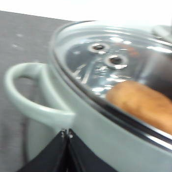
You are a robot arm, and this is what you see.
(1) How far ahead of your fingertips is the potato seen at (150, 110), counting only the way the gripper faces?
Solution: 83 millimeters.
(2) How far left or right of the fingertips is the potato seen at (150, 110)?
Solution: Right: 82 millimeters.
